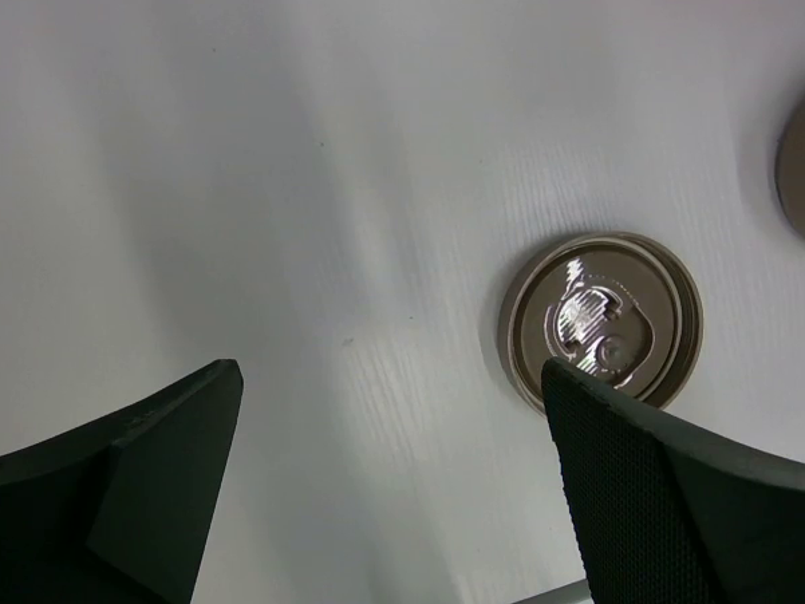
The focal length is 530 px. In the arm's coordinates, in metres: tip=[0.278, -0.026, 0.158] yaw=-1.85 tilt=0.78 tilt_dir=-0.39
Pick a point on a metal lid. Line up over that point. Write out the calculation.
Metal lid: at (607, 303)
Going straight down, the gripper lands at: (361, 314)
Error right in the picture ≈ 0.140 m
Error up in the picture ≈ 0.004 m
Picture right, in the arm's axes = (cos(yaw), sin(yaw)) = (cos(-1.85), sin(-1.85)) = (-0.276, -0.961)
Picture up, in the arm's axes = (-sin(yaw), cos(yaw)) = (0.961, -0.276)
Move = error right × picture right + error up × picture up = 0.140 × (-0.276, -0.961) + 0.004 × (0.961, -0.276) = (-0.035, -0.136) m
Target = tip + move = (0.278, -0.026) + (-0.035, -0.136) = (0.243, -0.162) m
Distance to move = √((-0.035)² + (-0.136)²) = 0.140 m
Lined up already (within 0.02 m)? 0.140 ≥ 0.02, so no
